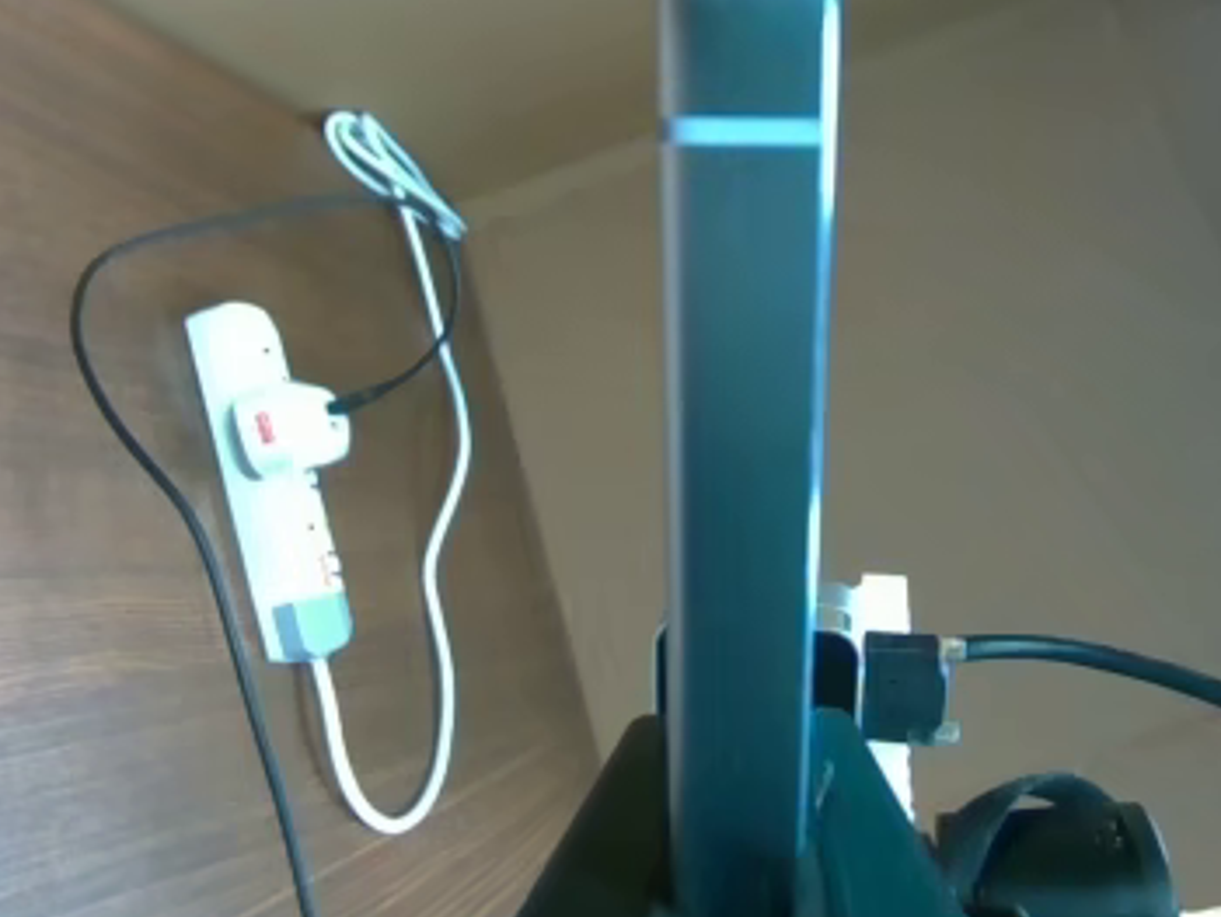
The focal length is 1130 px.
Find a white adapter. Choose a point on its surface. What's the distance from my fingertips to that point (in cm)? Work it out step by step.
Where the fingertips would meet: at (730, 771), depth ≈ 9.5 cm
White adapter: at (277, 434), depth ≈ 59.9 cm
Ahead = object depth - fingertip depth = 59.9 - 9.5 = 50.4 cm
Right of the fingertips ≈ -24.6 cm
Down from the fingertips ≈ -0.1 cm
Total distance = √(ahead² + right² + down²) = √(50.4² + (-24.6)² + (-0.1)²) = 56.1 cm
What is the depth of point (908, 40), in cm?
99.3
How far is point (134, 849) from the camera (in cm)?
48.2
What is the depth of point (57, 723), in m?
0.46
